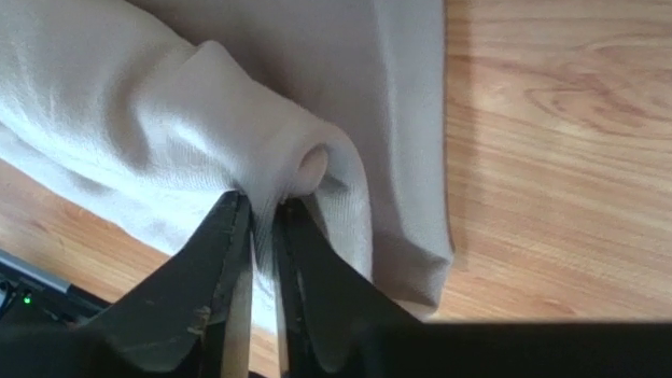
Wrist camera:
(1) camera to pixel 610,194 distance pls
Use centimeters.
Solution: 17.6 centimeters
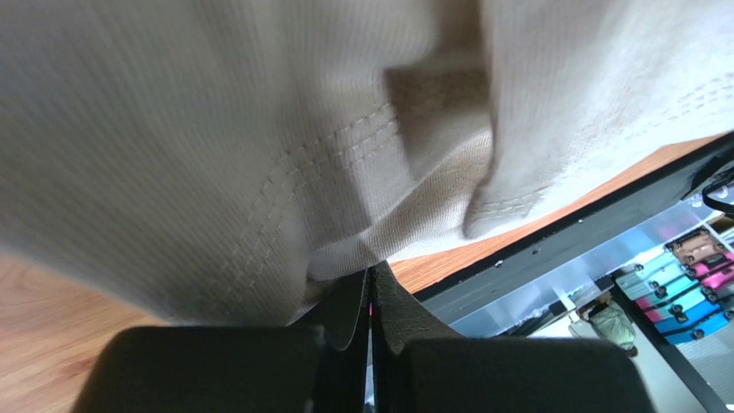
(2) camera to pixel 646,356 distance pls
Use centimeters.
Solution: 352.2 centimeters
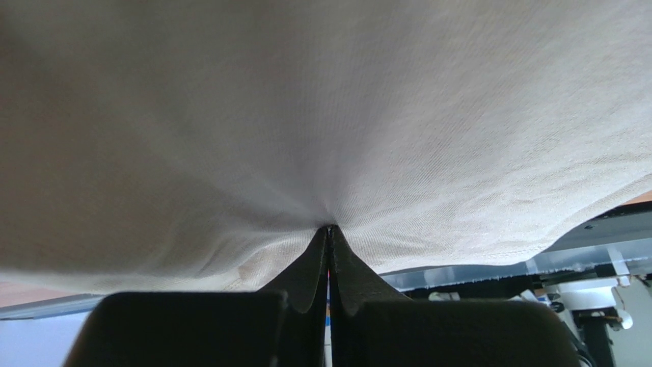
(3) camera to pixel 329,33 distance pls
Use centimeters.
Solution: 8.0 centimeters
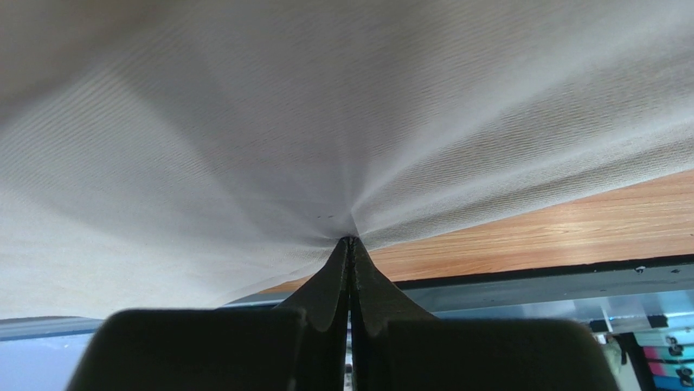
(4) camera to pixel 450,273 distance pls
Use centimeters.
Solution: 23.6 centimeters
